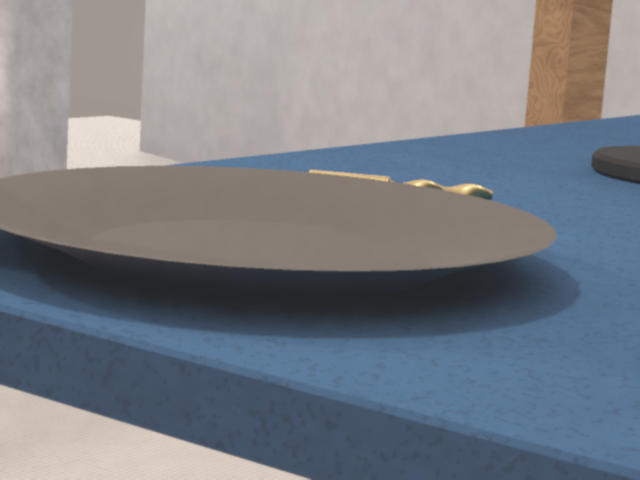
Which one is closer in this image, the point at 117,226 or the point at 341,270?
the point at 341,270

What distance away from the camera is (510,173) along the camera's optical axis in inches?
38.38

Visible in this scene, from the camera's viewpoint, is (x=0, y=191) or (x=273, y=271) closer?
(x=273, y=271)

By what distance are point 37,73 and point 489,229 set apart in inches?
128.50

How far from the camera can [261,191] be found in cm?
73.1

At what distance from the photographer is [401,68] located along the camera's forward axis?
4.49 metres

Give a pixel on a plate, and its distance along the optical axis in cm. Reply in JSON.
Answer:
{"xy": [264, 229], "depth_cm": 68.2}

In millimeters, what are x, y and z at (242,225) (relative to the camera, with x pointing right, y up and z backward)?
(-37, 7, -689)

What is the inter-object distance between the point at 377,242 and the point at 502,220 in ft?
0.19

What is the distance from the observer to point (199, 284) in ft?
1.79

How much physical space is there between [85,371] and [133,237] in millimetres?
151

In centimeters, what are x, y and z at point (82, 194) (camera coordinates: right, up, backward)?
(-11.2, 2.1, -68.5)

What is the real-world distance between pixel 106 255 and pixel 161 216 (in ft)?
0.56

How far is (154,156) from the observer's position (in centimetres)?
565.2

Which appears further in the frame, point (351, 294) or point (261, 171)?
point (261, 171)

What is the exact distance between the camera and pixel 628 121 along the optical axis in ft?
4.68

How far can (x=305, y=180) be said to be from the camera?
742 mm

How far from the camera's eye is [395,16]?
14.741 ft
